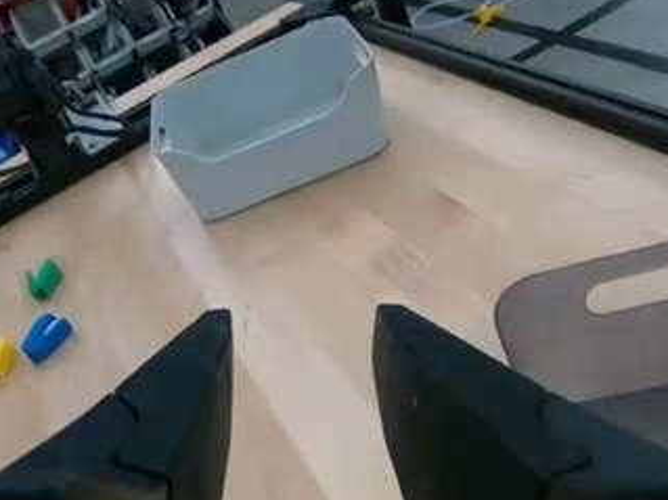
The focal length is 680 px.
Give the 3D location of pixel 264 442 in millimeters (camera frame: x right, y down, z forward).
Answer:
(-40, 109, 387)

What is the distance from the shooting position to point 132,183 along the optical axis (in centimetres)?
68.5

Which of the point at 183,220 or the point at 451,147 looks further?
the point at 183,220

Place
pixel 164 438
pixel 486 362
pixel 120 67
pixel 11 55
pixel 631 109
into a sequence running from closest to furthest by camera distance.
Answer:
pixel 164 438 < pixel 486 362 < pixel 631 109 < pixel 11 55 < pixel 120 67

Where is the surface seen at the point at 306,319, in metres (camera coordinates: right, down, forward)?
(-0.020, 0.045, 0.453)

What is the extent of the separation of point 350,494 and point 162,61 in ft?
7.236

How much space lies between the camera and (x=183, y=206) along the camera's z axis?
61.7 cm

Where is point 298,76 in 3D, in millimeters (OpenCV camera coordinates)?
(-36, -166, 644)

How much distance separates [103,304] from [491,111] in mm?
353

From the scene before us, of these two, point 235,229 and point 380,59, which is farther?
point 380,59

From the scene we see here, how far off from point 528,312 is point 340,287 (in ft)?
0.582

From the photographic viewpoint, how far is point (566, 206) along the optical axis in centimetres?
45.9

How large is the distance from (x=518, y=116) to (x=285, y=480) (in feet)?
1.114

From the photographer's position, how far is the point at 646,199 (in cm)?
44.1

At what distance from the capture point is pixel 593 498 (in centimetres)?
5.6

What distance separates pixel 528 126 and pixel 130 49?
77.53 inches

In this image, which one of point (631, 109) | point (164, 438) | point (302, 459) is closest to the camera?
point (164, 438)

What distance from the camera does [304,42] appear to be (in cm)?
62.7

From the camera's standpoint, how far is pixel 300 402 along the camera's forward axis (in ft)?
1.316

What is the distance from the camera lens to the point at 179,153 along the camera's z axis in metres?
0.527

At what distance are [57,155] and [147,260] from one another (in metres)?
0.236

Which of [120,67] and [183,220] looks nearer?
[183,220]

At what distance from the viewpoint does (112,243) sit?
1.991 feet
